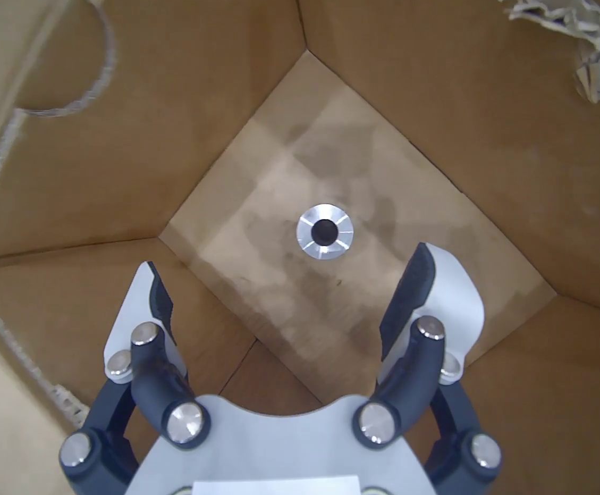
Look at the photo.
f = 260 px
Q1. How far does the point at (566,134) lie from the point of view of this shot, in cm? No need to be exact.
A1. Around 9 cm.

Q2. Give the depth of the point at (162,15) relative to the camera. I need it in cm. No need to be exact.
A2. Around 10 cm.

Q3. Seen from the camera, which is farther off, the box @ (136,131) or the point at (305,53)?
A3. The point at (305,53).

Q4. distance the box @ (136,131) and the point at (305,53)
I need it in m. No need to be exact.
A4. Around 0.14 m.

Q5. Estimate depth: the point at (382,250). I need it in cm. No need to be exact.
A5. Around 22 cm.

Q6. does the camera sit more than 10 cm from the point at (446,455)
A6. No.

